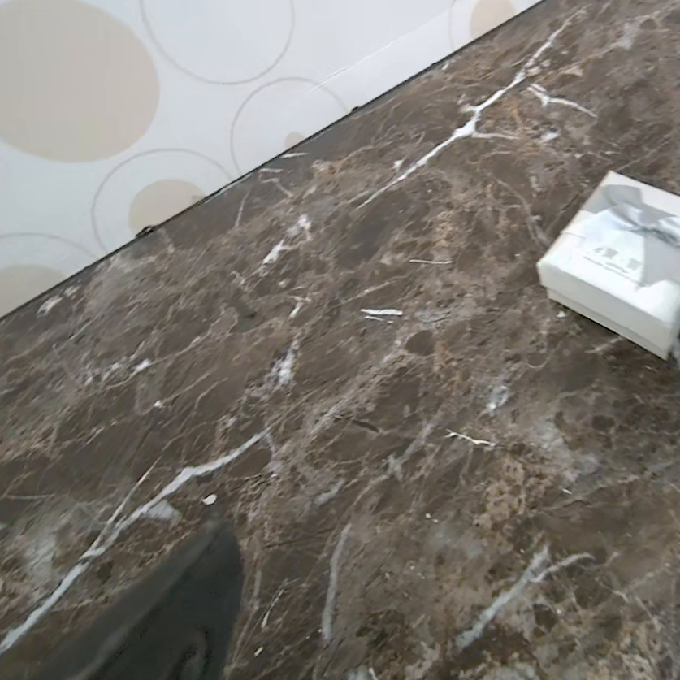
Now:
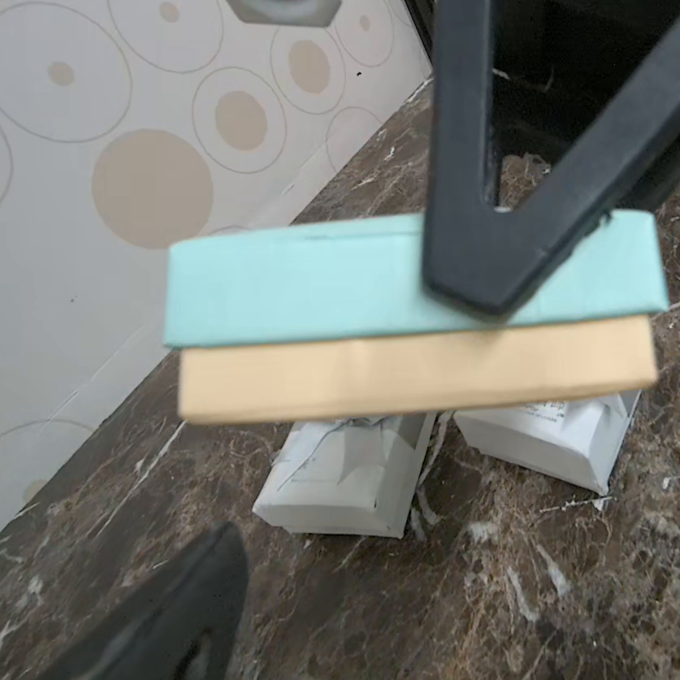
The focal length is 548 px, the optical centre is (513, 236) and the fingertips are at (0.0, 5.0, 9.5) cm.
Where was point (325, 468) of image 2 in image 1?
[626, 265]
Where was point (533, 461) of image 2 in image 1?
out of view
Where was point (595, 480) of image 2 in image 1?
out of view
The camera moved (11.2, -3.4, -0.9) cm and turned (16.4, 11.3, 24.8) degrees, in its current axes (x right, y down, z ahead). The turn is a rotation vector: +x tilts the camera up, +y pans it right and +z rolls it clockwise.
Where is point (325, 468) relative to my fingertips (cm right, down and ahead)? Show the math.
Same point in image 1: (626, 265)
Lens distortion: small
Without the rotation = (626, 265) rotated by (-16.4, -11.3, -24.8) degrees = (558, 393)
Shift in x = 558 - 325 = 233 px
Pixels from centre = 558 - 513 = 45 px
Depth = (focal length * move right - pixels from centre * move ahead) / shift = (548 * 11.2 - 45 * (-0.9)) / 233 = (6137.6 - (-40.5)) / 233 = 6178.1 / 233 = 26.5 cm
Right of the camera ~ -9.1 cm
Down from the camera ~ 10.5 cm
Offset = (right, down, depth) - fingertips = (-9.1, 10.5, 26.5) - (0.0, 5.0, 9.5) = (-9.1, 5.5, 17.0) cm
Would closing now pinch that exact spot? no
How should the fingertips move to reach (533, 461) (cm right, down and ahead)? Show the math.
Same point in image 1: out of view, so can't triangulate
Depth by eye ~ 26.0 cm
Right of the camera ~ 0.9 cm
Down from the camera ~ 10.0 cm
Offset = (right, down, depth) - fingertips = (0.9, 10.0, 26.0) - (0.0, 5.0, 9.5) = (0.9, 5.0, 16.5) cm
Would closing now pinch that exact spot? no
